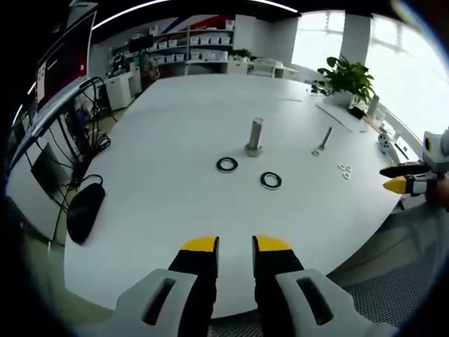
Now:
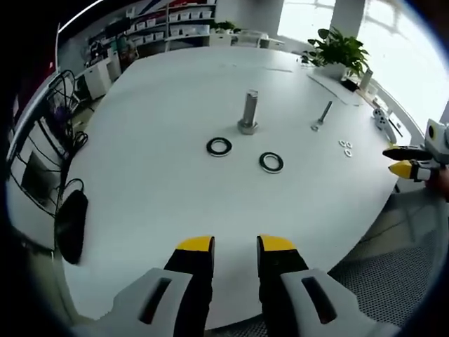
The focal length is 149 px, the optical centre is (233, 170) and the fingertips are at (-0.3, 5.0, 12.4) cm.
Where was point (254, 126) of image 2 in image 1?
[258, 149]
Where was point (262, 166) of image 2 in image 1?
[262, 183]
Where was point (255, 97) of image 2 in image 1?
[260, 124]
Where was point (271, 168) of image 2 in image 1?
[271, 185]
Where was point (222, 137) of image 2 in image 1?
[230, 157]
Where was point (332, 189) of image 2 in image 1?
[327, 207]
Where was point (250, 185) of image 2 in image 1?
[251, 198]
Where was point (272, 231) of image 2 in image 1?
[268, 234]
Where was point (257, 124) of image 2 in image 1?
[261, 148]
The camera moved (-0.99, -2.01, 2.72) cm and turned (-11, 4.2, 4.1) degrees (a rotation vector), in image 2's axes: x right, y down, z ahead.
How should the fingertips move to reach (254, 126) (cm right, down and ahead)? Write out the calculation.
In image 1: (258, 149)
Lens distortion: small
Corrected for the turn = (258, 149) rotated by (11, -4.2, -4.1) degrees = (245, 118)
Parallax in x = 245 − 254 = -9 px, too small to triangulate
Depth ≈ 22.5 cm
Right of the camera ≈ 3.3 cm
Down from the camera ≈ -7.0 cm
Offset = (right, down, depth) − fingertips = (3.3, -7.0, 22.5) − (-0.3, 5.0, 12.4) = (3.6, -12.0, 10.1) cm
Between the fingers? no
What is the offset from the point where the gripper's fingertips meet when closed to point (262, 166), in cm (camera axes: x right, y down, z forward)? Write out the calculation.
In image 1: (262, 183)
Lens distortion: too large to triangulate
Depth ≈ 19.7 cm
Right of the camera = (x − centre x) × depth ÷ focal length = (262 − 233) × 19.7 ÷ 149 = 3.8 cm
Down from the camera = (y − centre y) × depth ÷ focal length = (166 − 170) × 19.7 ÷ 149 = -0.5 cm
Offset = (right, down, depth) − fingertips = (3.8, -0.5, 19.7) − (-0.3, 5.0, 12.4) = (4.1, -5.5, 7.3) cm
Between the fingers? no
